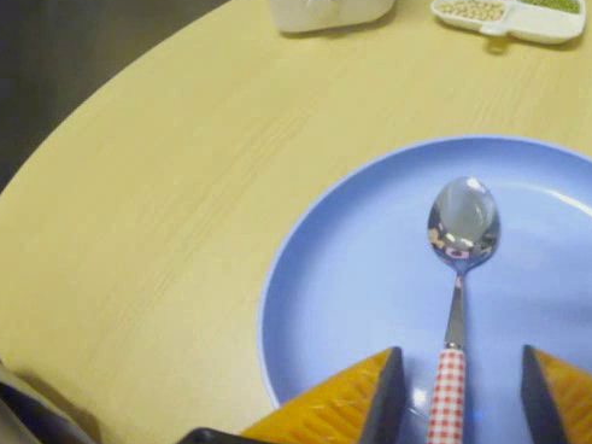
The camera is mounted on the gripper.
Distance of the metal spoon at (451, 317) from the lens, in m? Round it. 0.16
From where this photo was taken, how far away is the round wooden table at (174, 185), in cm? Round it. 30
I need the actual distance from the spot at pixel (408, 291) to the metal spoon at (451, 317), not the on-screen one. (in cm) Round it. 3
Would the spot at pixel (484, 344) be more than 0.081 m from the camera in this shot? Yes.
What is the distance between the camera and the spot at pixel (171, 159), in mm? 322
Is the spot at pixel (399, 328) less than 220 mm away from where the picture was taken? Yes.
